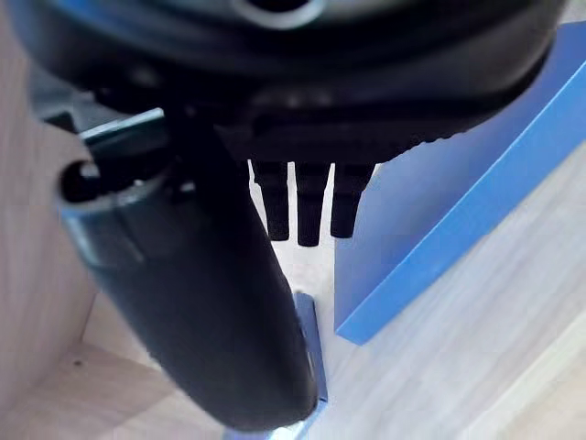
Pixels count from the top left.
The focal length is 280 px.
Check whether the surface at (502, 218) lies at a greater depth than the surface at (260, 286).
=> yes
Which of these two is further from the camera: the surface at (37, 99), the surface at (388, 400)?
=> the surface at (388, 400)
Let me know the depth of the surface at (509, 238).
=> 206 mm
